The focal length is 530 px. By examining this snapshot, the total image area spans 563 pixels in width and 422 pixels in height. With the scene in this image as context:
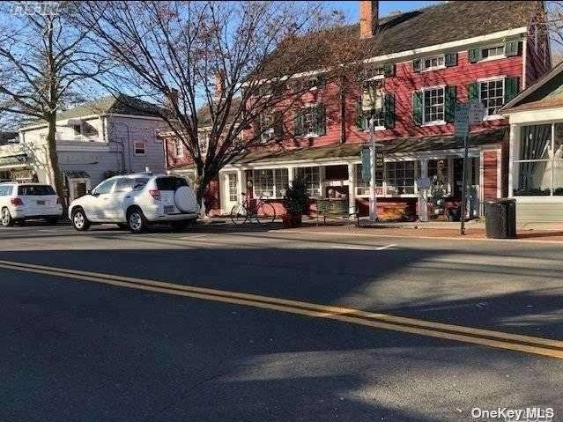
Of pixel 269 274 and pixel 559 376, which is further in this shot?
pixel 269 274

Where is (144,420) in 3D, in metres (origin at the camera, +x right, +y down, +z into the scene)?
(-0.90, 1.37, 3.48)

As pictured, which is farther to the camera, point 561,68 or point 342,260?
point 561,68

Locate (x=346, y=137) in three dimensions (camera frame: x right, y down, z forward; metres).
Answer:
(2.79, -3.13, 22.87)

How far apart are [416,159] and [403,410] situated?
53.6 feet

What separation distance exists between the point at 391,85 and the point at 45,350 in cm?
1877

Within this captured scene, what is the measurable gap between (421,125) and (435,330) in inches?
658

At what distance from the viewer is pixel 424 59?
20.6 meters

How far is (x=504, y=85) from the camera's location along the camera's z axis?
731 inches

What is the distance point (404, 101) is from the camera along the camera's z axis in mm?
21121

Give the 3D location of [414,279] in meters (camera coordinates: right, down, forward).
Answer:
(1.89, 0.97, 7.56)

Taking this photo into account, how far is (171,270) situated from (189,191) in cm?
747

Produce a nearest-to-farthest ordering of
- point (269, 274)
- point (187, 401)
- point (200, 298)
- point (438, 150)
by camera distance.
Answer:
point (187, 401)
point (200, 298)
point (269, 274)
point (438, 150)

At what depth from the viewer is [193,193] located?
53.6 ft

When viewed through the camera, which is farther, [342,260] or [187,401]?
[342,260]

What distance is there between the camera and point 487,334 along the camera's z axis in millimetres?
4952

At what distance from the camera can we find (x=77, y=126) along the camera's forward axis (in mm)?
36730

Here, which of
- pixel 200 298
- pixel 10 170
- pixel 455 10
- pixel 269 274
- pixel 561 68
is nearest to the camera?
pixel 200 298

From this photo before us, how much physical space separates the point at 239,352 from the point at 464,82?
17456mm

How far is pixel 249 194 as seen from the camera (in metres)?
25.3

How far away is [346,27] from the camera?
64.4 ft

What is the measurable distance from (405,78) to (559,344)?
17719mm

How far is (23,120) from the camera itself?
97.5ft
